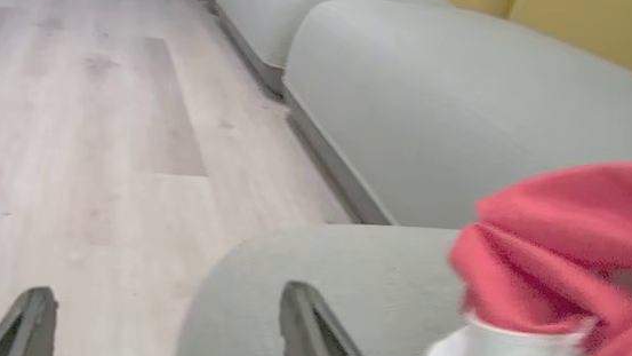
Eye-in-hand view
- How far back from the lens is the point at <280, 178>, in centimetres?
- Around 140.5 cm.
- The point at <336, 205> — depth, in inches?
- Around 52.8 in.
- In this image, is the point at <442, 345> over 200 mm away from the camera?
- Yes.
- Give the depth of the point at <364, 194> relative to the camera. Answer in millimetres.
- Around 1191 mm.
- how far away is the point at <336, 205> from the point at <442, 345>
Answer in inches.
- Around 40.6 in.
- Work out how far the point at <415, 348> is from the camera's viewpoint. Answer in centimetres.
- Around 36.1 cm.
